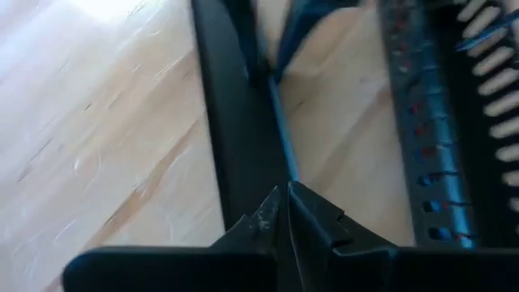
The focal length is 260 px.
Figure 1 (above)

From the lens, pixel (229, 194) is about 17.0 cm away.
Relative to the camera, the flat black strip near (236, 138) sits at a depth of 17.9 cm.
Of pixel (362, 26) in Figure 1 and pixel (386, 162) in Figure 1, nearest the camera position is pixel (386, 162) in Figure 1.
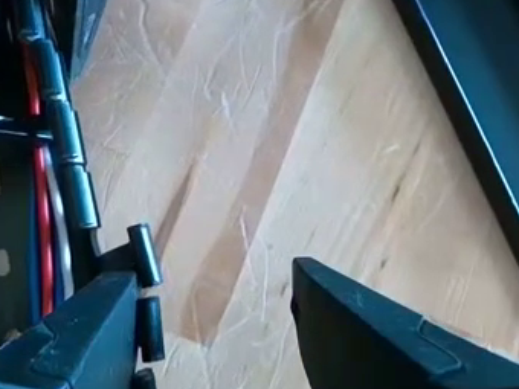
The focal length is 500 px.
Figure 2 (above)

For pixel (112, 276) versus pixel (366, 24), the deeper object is pixel (366, 24).
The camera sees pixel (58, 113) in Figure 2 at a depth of 12.7 cm.
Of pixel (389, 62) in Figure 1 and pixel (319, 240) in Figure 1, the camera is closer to pixel (319, 240) in Figure 1.
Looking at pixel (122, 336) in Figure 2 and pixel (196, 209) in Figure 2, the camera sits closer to pixel (122, 336) in Figure 2.
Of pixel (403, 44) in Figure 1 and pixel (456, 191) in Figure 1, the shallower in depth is pixel (456, 191) in Figure 1.
